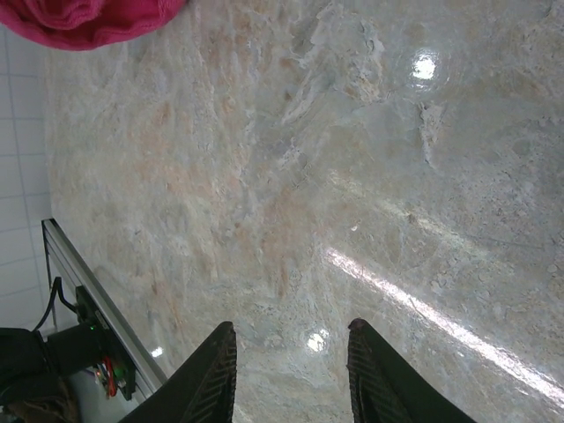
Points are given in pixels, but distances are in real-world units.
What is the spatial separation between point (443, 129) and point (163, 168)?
0.760 feet

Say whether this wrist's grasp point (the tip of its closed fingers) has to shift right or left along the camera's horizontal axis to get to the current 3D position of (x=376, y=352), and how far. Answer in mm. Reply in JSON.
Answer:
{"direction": "right", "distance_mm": 17}

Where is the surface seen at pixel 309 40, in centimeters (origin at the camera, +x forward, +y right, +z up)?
(16.8, 1.2, 8.4)

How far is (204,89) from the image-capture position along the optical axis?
0.235 meters

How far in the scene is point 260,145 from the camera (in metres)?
0.206

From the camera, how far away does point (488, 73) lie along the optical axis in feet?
0.391

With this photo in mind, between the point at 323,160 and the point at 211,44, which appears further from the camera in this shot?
the point at 211,44

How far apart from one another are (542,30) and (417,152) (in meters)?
0.054

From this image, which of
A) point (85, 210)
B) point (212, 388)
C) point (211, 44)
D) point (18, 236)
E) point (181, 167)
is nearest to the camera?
point (212, 388)

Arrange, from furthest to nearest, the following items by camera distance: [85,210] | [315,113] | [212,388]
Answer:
[85,210]
[315,113]
[212,388]

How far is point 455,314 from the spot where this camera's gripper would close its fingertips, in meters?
0.083

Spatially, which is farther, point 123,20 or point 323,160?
point 123,20

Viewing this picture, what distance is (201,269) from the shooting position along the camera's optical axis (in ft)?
0.919

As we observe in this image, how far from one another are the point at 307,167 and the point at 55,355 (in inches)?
18.29

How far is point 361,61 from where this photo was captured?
151 mm

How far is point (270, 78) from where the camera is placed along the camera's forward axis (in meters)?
0.191

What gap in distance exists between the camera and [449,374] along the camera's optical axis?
0.487 ft

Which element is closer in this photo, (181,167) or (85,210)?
(181,167)

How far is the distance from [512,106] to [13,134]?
2.394ft

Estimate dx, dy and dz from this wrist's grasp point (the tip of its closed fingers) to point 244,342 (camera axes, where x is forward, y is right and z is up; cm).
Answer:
(16.1, -3.2, -6.1)

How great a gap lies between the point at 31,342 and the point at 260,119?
1.489ft

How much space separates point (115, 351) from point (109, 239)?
6.38 inches

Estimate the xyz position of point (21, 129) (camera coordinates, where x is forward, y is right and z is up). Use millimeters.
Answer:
(595, -459, 143)

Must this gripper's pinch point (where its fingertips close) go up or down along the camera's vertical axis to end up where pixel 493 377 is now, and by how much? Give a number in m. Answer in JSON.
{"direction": "down", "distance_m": 0.030}

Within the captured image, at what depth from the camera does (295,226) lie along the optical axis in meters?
0.197

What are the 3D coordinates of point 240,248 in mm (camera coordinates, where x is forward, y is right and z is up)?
(239, -31, -24)

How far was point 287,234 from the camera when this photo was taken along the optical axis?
20.4cm
